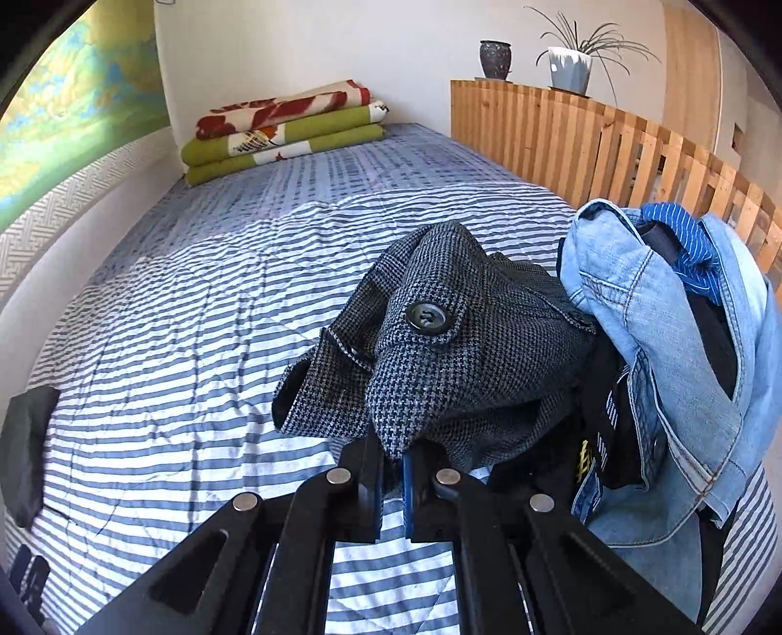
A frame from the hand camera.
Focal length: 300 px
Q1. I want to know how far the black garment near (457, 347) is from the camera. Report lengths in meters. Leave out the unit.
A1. 0.106

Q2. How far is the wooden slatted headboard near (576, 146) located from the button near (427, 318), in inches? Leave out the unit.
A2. 26.4

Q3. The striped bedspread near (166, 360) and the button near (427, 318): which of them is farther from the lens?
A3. striped bedspread

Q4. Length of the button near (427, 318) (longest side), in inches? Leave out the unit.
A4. 0.7

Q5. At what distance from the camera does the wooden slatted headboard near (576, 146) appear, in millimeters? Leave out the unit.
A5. 472

